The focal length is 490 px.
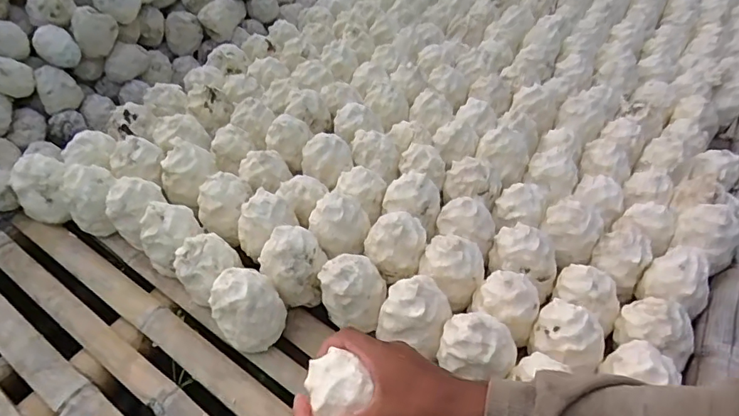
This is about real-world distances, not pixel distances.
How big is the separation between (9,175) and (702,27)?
1.503 meters

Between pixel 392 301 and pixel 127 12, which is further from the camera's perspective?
pixel 127 12

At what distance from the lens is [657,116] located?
90.4 cm

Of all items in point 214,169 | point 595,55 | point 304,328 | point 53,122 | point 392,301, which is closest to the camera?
point 392,301

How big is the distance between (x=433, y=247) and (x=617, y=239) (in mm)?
261

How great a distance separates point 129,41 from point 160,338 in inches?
24.30

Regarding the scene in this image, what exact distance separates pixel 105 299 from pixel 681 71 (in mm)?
1166

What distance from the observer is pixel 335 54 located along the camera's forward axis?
100.3 cm

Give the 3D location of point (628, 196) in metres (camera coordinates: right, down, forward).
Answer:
(0.427, -0.019, 0.804)

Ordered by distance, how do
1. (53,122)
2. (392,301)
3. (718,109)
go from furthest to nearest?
(718,109) → (53,122) → (392,301)

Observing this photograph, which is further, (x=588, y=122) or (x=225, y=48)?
(x=225, y=48)

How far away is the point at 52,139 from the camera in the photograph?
868mm

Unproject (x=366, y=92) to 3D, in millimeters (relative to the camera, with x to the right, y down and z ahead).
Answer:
(-5, -222, 936)

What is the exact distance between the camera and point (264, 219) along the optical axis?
0.674 metres

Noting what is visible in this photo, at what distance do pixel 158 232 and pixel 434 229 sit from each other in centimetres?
39.5

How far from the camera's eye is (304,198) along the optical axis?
73.8cm

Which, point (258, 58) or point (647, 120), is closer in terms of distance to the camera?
point (647, 120)

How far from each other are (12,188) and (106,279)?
0.698ft

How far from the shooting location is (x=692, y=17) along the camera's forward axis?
4.031ft

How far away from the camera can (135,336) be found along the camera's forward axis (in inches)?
26.57

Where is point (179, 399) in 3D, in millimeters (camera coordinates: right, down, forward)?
(-237, 239, 609)

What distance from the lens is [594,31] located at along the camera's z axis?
1.116m

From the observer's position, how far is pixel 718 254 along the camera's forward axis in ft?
2.207
